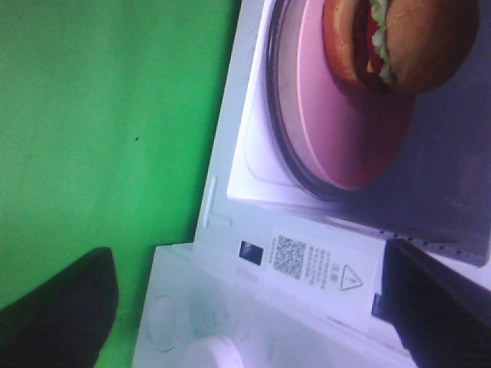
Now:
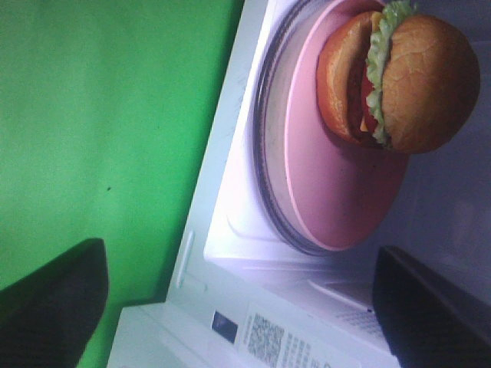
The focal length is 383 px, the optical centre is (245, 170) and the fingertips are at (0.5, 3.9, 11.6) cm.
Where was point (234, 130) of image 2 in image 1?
[249, 79]
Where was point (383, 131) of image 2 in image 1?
[389, 69]
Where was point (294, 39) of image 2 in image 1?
out of view
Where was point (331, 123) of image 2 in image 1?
[338, 68]
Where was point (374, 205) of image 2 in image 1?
[381, 152]
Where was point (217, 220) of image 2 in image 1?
[237, 163]
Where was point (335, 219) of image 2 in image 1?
[347, 162]
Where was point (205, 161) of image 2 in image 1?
[222, 109]
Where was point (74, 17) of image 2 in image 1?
out of view
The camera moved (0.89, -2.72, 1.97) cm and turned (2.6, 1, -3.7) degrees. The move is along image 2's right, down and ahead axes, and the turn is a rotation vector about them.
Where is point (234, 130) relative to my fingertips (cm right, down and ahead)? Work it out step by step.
Same point in image 1: (249, 79)
Lens distortion: small
With the camera's turn undone = (249, 79) rotated by (-2.6, -1, 3.7) degrees = (248, 97)
Parallax in y = 97 − 130 = -33 px
Pixels from centre = 97 − 170 = -73 px
Depth = (focal length × move down − pixels from centre × move ahead) ÷ parallax = (383 × (-2.72) − (-73) × 1.97) ÷ (-33) = (-1041.76 − (-143.81)) ÷ (-33) = -897.95 ÷ (-33) = 27.2 cm
Right of the camera = (x − centre x) × depth ÷ focal length = (234 − 245) × 27.2 ÷ 383 = -0.8 cm
Down from the camera = (y − centre y) × depth ÷ focal length = (130 − 170) × 27.2 ÷ 383 = -2.8 cm
From the fingertips = (right, down, depth) − fingertips = (-0.8, -2.8, 27.2) − (0.5, 3.9, 11.6) = (-1.3, -6.7, 15.6) cm
Between the fingers? no
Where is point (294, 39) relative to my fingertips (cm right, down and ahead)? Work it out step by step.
Same point in image 1: out of view, so can't triangulate
Estimated depth ≈ 25.6 cm
Right of the camera = (x − centre x) × depth ÷ focal length = (294 − 245) × 25.6 ÷ 383 = 3.3 cm
Down from the camera = (y − centre y) × depth ÷ focal length = (39 − 170) × 25.6 ÷ 383 = -8.8 cm
From the fingertips = (right, down, depth) − fingertips = (3.3, -8.8, 25.6) − (0.5, 3.9, 11.6) = (2.8, -12.7, 14.0) cm
Between the fingers? no
